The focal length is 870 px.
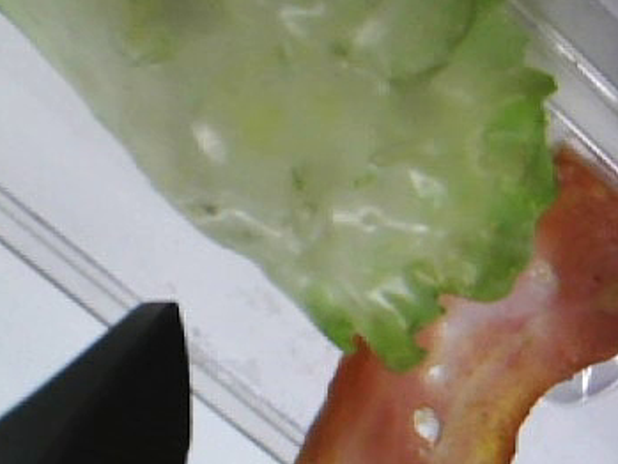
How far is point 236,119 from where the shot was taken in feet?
0.449

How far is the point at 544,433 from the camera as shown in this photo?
0.209 meters

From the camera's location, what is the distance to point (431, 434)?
17.7cm

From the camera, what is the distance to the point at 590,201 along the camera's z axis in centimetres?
16.1

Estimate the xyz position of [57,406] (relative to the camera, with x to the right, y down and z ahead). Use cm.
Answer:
(-2.5, 1.7, 9.5)

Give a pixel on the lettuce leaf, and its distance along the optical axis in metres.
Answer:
[301,43], 0.130 metres

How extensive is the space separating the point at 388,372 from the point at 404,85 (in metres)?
0.066

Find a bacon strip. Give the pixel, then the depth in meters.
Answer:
[459, 399], 0.183 meters

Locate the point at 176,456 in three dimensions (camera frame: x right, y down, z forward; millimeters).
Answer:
(-17, 29, 121)

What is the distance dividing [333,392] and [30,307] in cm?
11.3

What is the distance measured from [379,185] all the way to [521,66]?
3.0cm

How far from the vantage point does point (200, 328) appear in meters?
0.231

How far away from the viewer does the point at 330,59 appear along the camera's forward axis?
0.131 metres

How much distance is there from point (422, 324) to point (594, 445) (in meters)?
0.079

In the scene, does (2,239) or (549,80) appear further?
(2,239)

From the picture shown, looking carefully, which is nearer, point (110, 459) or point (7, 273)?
point (110, 459)

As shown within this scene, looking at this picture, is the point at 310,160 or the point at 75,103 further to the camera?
the point at 75,103

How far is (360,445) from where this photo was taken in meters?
0.166

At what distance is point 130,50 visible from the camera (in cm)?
13.4
